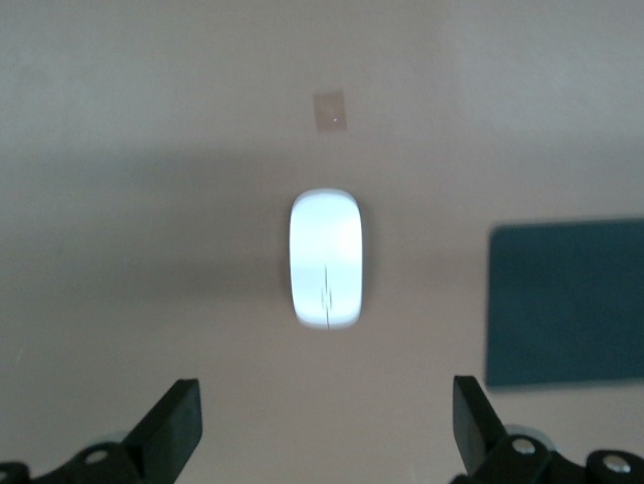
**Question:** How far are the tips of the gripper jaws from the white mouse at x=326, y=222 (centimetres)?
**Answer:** 19.4 centimetres

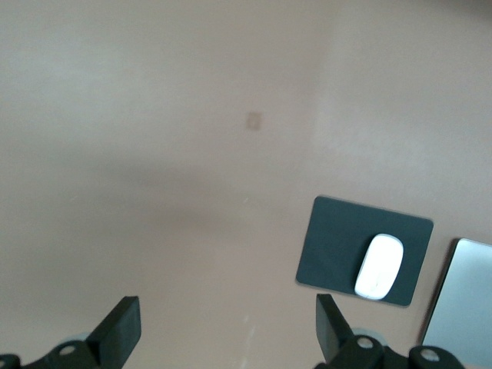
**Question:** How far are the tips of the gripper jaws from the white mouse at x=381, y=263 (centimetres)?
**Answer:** 42.1 centimetres

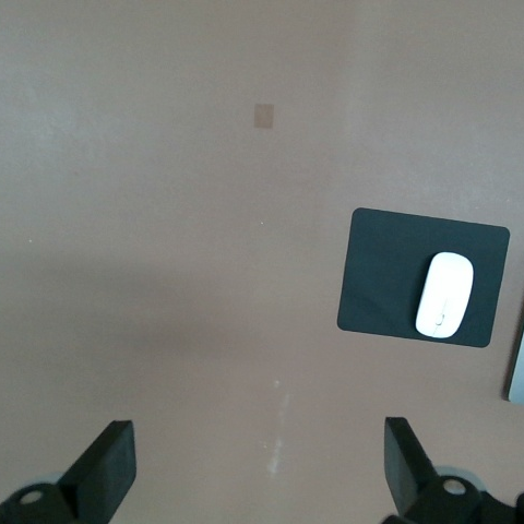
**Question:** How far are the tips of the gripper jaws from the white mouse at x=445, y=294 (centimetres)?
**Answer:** 44.3 centimetres

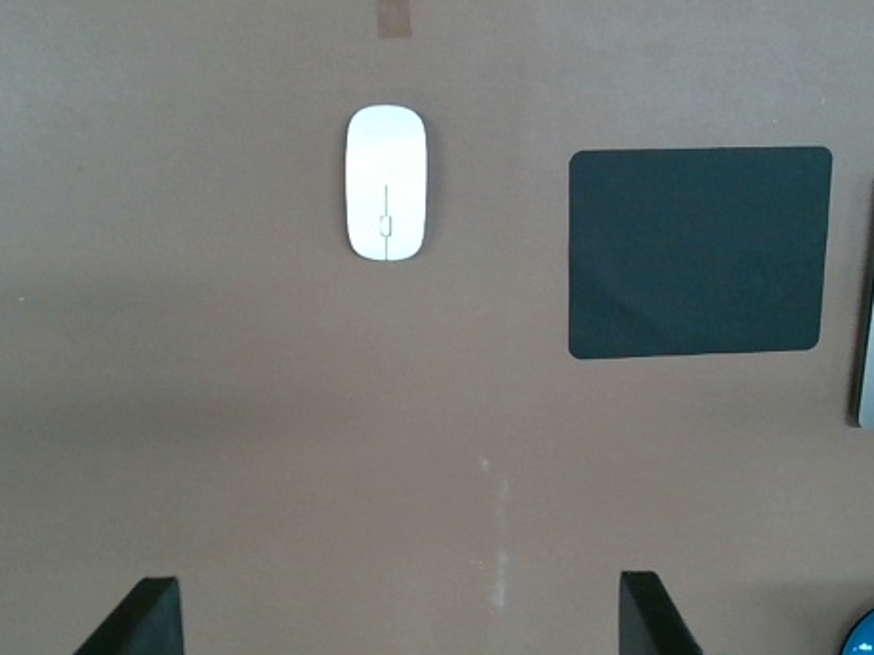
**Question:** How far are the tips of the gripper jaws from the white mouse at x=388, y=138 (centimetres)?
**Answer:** 42.4 centimetres

